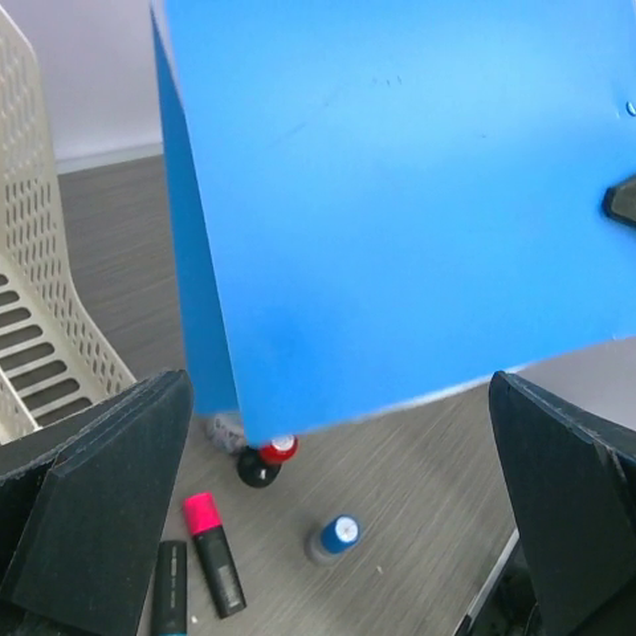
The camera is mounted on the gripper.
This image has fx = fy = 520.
The blue folder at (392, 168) closer than 0.09 m to the fingertips? Write 1 for yes and 0 for no. Answer: 0
Along the tool's pointing axis, how far past the tip is the pink highlighter, in m? Answer: Still 0.076 m.
If you want to line up with the pink highlighter, is it a left or a right move? Answer: Looks like left.
